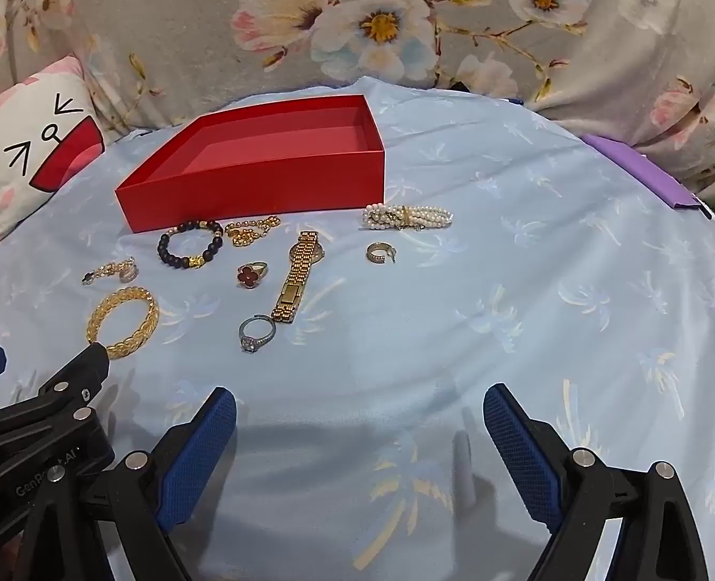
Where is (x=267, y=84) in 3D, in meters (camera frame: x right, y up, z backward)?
(-0.173, 0.397, -0.525)

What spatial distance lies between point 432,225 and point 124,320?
0.231 metres

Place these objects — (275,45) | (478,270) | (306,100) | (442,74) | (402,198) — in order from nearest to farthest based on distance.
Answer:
(478,270) < (402,198) < (306,100) < (275,45) < (442,74)

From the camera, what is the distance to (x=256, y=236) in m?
0.239

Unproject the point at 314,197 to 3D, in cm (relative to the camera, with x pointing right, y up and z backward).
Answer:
(-3.4, 7.4, -25.4)

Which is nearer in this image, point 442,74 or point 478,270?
point 478,270

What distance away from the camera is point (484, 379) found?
0.146 metres

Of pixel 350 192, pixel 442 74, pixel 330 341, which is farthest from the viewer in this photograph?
pixel 442 74

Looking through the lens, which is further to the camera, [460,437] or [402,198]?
[402,198]

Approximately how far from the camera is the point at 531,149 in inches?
15.51

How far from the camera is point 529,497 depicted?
6.9 centimetres

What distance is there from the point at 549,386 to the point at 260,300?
16.8 cm

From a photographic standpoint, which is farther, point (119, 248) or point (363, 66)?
point (363, 66)

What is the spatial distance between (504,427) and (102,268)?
1.007 feet

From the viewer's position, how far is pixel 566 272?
0.201 meters

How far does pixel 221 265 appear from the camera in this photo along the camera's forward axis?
0.216 meters

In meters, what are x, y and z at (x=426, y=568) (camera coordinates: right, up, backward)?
(0.025, -0.101, -0.086)

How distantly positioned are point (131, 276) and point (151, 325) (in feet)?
0.227

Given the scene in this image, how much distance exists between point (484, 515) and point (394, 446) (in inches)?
1.93

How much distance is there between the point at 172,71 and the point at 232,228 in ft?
1.667

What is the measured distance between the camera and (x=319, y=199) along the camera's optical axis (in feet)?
0.841

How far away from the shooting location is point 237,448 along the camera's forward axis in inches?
4.88

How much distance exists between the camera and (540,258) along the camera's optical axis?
213 mm
